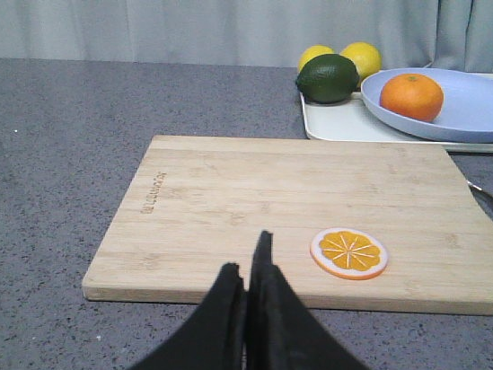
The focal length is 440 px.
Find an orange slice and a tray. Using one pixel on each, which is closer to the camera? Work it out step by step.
Orange slice: at (345, 251), depth ≈ 34.0 cm
Tray: at (348, 121), depth ≈ 59.4 cm
Comparison: 34.0 < 59.4
Closer to the camera: orange slice
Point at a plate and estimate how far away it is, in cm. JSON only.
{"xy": [484, 110], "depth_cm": 62.6}
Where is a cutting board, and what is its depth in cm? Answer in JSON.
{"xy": [201, 199], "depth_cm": 40.3}
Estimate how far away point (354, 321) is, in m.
0.31
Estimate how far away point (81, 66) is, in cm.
77.6
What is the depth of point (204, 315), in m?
0.09
